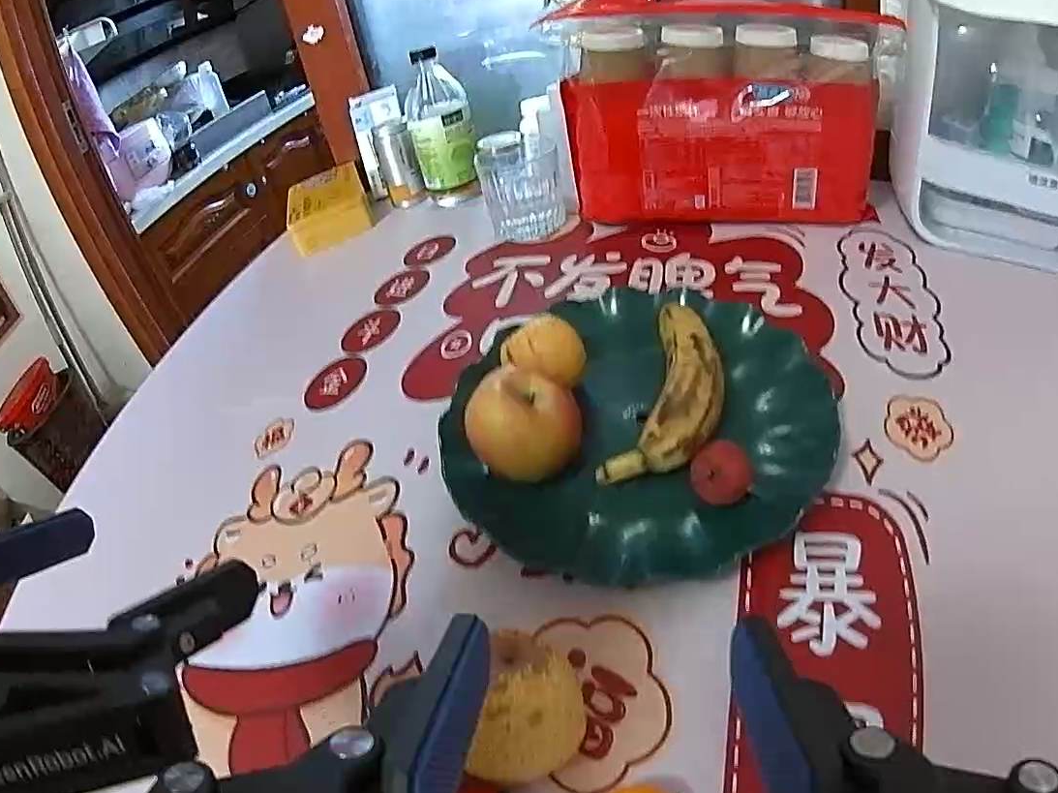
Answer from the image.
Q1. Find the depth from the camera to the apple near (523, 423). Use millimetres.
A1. Approximately 308 millimetres.

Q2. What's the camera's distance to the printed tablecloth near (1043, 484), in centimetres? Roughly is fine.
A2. Estimated at 30 centimetres.

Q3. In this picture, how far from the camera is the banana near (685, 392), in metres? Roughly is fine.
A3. Its depth is about 0.33 metres.

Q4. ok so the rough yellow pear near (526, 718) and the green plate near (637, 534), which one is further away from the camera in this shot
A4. the green plate

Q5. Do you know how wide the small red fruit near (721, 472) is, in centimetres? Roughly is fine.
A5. I'd put it at 3 centimetres.

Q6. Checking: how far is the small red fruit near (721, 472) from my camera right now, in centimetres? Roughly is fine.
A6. 30 centimetres or so.

